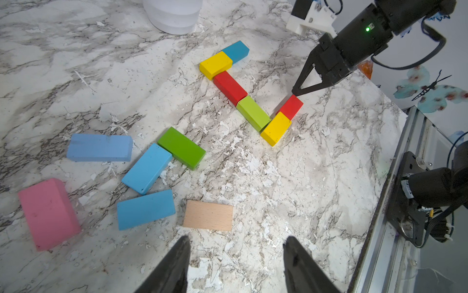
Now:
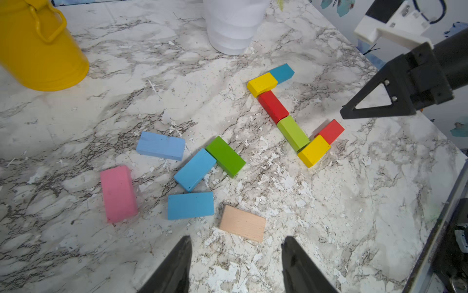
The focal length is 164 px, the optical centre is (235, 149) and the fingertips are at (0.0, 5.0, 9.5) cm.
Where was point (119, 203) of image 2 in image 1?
[52, 225]
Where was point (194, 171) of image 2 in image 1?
[146, 170]
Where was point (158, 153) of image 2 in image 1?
[99, 156]
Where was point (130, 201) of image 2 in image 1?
[67, 219]
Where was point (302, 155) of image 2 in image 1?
[265, 134]
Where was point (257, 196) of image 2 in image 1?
[222, 184]
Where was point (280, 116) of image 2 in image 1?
[239, 97]
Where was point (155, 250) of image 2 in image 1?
[109, 266]
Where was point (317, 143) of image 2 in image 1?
[278, 120]
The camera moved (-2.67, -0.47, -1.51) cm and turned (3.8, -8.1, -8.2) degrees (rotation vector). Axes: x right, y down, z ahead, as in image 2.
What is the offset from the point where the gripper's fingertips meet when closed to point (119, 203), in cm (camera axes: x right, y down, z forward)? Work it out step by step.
In image 1: (52, 225)
Lens distortion: small
Without the rotation = (52, 225) rotated by (-3.8, 8.1, 8.2) degrees = (85, 204)
Disparity in x = 85 - 119 = -34 px
Pixels from centre = 85 - 235 = -150 px
Depth = (focal length × move right - pixels from centre × move ahead) / disparity = (164 × (-2.67) - (-150) × (-1.51)) / (-34) = (-437.88 - 226.5) / (-34) = -664.38 / (-34) = 19.5 cm
Right of the camera ≈ -13.9 cm
Down from the camera ≈ 6.0 cm
From the fingertips = (right, down, depth) - fingertips = (-13.9, 6.0, 19.5) - (0.0, 5.0, 9.5) = (-13.9, 1.0, 10.0) cm
Between the fingers? no
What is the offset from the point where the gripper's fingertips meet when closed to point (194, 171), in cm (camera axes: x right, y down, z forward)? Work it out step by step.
In image 1: (146, 170)
Lens distortion: small
Without the rotation = (146, 170) rotated by (-3.8, 8.1, 8.2) degrees = (171, 169)
Disparity in x = 171 - 194 = -23 px
Pixels from centre = 171 - 235 = -64 px
Depth = (focal length × move right - pixels from centre × move ahead) / disparity = (164 × (-2.67) - (-64) × (-1.51)) / (-23) = (-437.88 - 96.64) / (-23) = -534.52 / (-23) = 23.2 cm
Right of the camera = (x - centre x) × depth / focal length = (194 - 235) × 23.2 / 164 = -5.8 cm
Down from the camera = (y - centre y) × depth / focal length = (171 - 149) × 23.2 / 164 = 3.1 cm
From the fingertips = (right, down, depth) - fingertips = (-5.8, 3.1, 23.2) - (0.0, 5.0, 9.5) = (-5.8, -1.9, 13.7) cm
Between the fingers? no
